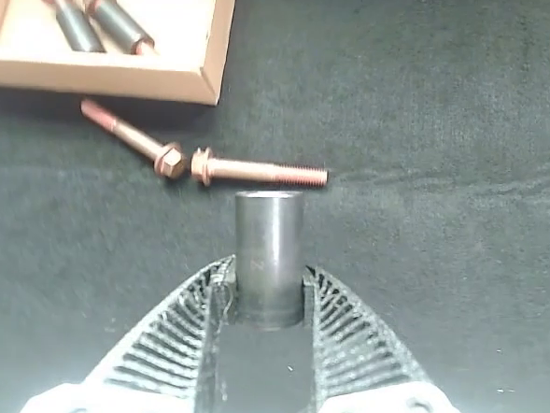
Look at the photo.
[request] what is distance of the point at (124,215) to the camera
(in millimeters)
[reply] The camera is 248mm from the point at (124,215).
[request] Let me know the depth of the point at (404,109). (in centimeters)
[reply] The camera is 24.6cm from the point at (404,109).
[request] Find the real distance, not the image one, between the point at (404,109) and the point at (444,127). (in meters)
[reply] I get 0.025m.
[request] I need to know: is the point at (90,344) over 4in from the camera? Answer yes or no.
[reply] Yes.
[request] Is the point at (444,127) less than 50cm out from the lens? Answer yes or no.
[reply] Yes.
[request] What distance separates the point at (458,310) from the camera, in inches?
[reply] I'd say 8.7in.
